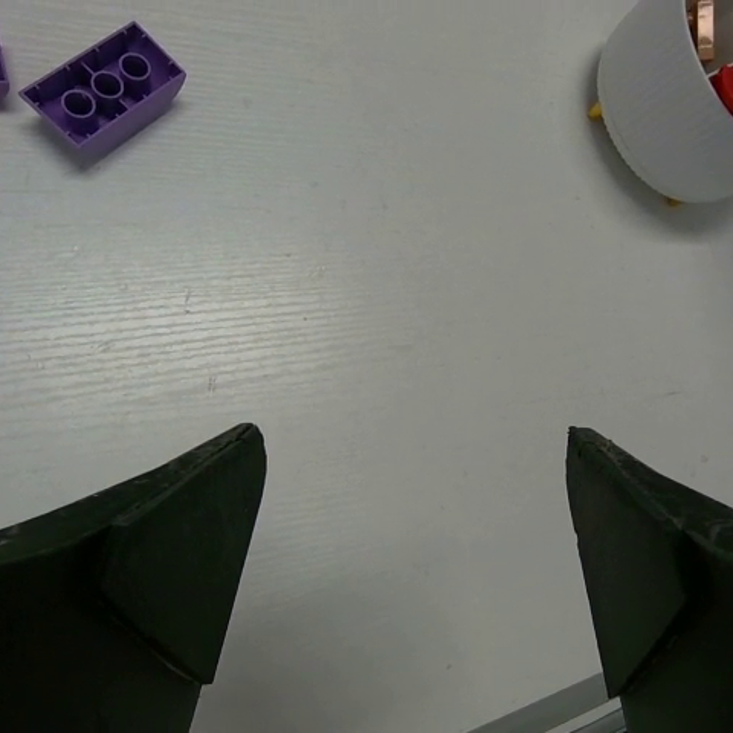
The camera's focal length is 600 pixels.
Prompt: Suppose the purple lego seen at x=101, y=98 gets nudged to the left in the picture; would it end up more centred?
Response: no

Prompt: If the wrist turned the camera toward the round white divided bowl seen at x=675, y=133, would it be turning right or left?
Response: right

